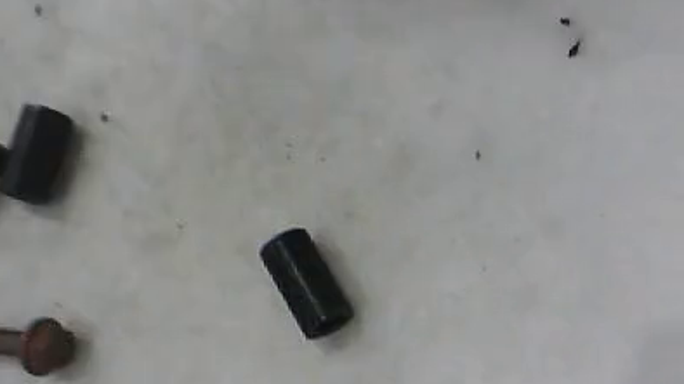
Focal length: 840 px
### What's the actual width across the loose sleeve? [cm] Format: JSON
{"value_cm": 1.6}

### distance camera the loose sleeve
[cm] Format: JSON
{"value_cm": 25.3}

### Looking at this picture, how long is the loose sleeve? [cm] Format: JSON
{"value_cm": 3.5}

